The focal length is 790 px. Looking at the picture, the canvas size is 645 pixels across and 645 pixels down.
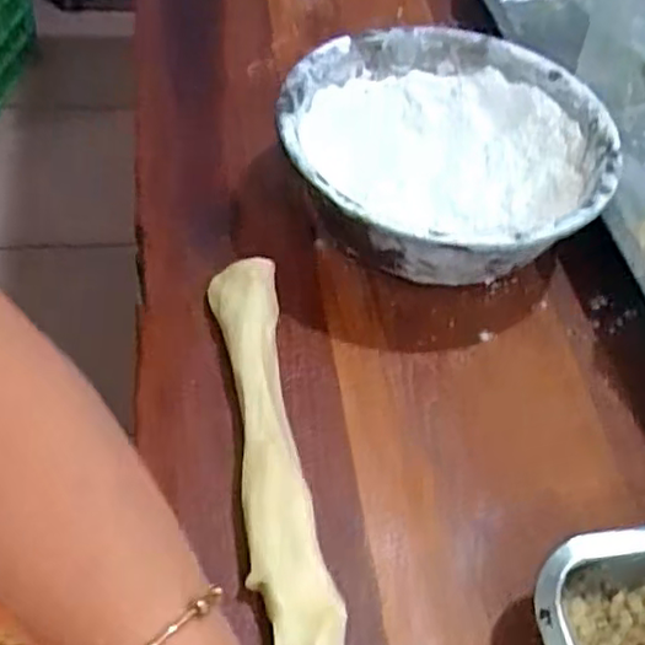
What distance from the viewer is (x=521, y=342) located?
1.696ft

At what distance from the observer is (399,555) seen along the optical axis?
0.420m

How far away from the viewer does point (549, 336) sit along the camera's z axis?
1.707ft

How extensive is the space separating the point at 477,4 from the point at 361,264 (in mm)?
381

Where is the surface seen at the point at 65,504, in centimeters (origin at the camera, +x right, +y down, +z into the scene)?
(-9.0, 6.4, 27.7)

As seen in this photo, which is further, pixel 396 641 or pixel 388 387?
pixel 388 387

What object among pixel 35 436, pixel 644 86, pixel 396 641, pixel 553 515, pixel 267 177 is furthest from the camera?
pixel 644 86

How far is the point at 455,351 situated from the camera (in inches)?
20.06

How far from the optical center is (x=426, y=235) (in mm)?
459

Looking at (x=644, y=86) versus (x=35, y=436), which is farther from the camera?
(x=644, y=86)

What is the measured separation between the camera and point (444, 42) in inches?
23.73

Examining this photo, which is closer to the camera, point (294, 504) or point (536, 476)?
point (294, 504)

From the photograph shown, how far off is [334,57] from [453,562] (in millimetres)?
359

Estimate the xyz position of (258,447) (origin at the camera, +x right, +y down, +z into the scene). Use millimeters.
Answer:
(-35, 68, 427)

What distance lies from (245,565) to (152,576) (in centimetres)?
11.1

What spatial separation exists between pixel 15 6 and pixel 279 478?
1.568 m

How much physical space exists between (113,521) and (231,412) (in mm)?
187

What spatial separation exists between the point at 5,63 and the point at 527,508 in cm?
158.5

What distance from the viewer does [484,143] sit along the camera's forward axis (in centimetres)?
58.4

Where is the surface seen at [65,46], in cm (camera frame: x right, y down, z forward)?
(-57.2, -61.6, 180.0)

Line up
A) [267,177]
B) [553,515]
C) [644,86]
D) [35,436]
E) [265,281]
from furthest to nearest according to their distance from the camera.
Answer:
[644,86], [267,177], [265,281], [553,515], [35,436]

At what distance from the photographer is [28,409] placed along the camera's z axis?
27.5 centimetres

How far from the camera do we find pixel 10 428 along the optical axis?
270mm
